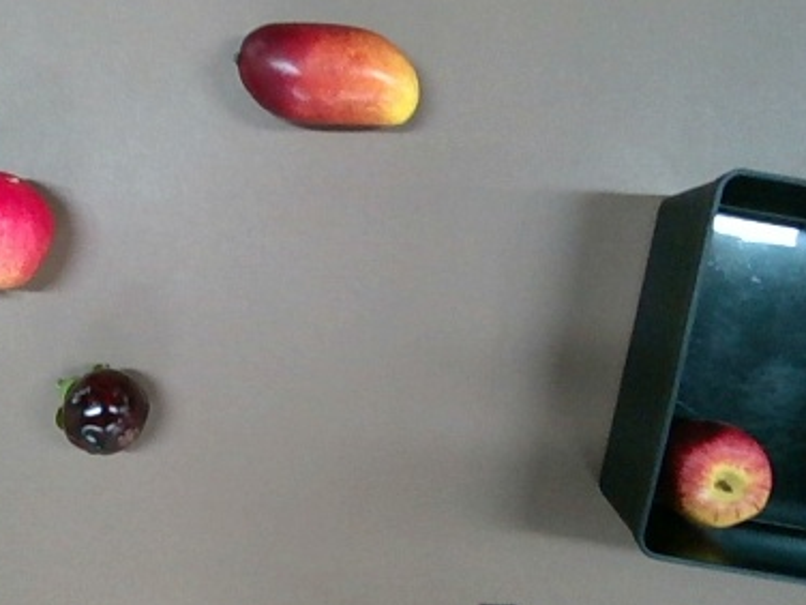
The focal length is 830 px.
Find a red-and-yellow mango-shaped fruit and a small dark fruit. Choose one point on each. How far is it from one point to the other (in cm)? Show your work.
Red-and-yellow mango-shaped fruit: pixel (316, 76), depth ≈ 52.9 cm
Small dark fruit: pixel (101, 415), depth ≈ 56.7 cm
Difference across the image ≈ 26.3 cm
Depth difference = 56.7 − 52.9 = 3.8 cm
Distance = √(difference across the image² + depth difference²) = √(26.3² + 3.8²) = 26.6 cm
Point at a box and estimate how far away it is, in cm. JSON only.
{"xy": [783, 282], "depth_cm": 58.7}
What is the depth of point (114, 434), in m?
0.571
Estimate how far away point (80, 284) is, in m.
0.606
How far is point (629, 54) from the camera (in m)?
0.573
